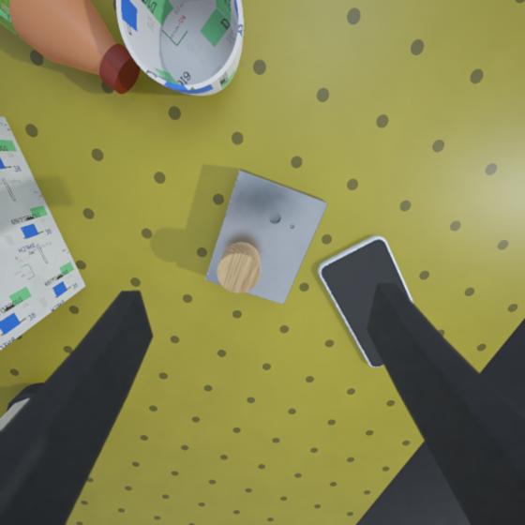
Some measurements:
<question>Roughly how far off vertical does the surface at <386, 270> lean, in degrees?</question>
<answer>90</answer>
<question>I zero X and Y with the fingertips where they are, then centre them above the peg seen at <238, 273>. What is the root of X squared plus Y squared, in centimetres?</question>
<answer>4</answer>
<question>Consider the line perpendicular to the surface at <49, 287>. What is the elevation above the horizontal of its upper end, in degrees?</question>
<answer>0</answer>
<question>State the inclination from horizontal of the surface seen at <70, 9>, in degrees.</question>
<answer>38</answer>
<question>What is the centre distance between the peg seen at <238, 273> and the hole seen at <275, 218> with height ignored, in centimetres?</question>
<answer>5</answer>
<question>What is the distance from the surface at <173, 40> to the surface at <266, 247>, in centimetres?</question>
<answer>18</answer>
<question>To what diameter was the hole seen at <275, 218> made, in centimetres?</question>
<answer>1</answer>
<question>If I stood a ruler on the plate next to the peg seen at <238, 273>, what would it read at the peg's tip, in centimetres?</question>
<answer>3</answer>
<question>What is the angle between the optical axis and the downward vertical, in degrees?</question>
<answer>21</answer>
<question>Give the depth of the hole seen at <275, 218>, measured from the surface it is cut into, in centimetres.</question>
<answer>1</answer>
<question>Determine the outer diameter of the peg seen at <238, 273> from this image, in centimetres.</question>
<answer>4</answer>
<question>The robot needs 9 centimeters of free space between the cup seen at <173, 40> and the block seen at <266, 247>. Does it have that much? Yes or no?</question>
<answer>no</answer>
